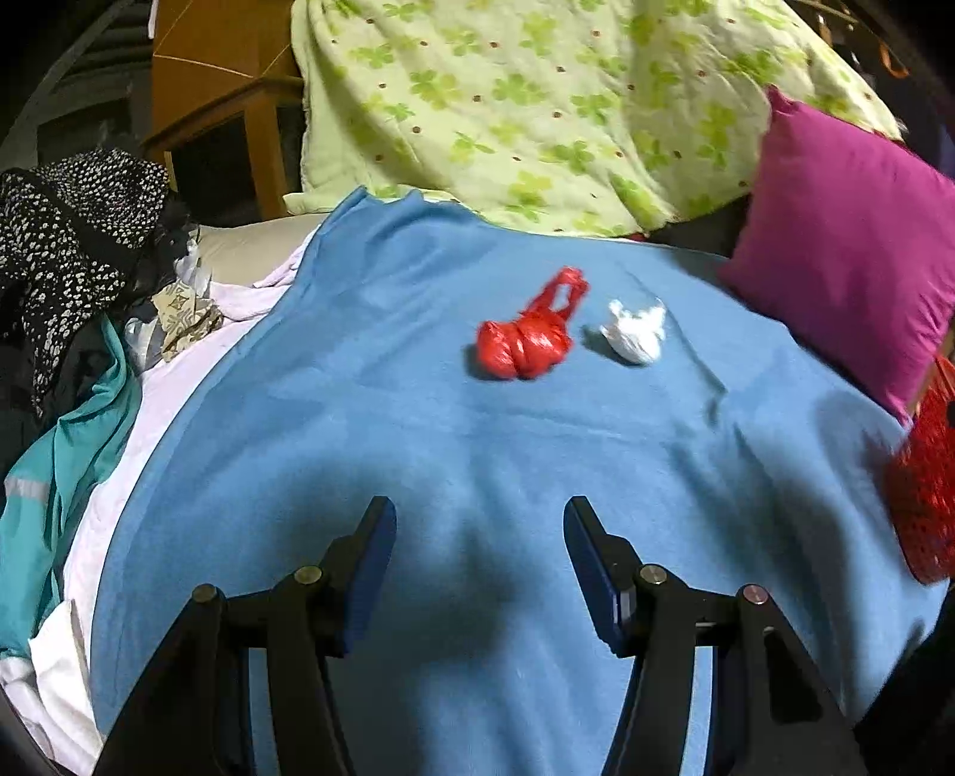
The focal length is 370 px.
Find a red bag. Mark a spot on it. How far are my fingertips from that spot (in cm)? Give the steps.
Where the fingertips would meet: pixel (475, 504), depth ≈ 13.1 cm
Red bag: pixel (526, 340), depth ≈ 28.7 cm
Ahead = object depth - fingertip depth = 28.7 - 13.1 = 15.6 cm
Right of the fingertips ≈ 4.0 cm
Down from the fingertips ≈ -8.9 cm
Straight-line distance = √(ahead² + right² + down²) = √(15.6² + 4.0² + (-8.9)²) = 18.4 cm
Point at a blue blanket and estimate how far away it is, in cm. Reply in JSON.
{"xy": [417, 418], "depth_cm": 27.8}
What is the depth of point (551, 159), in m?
0.71
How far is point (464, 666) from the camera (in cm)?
15.0
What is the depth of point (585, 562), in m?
0.09
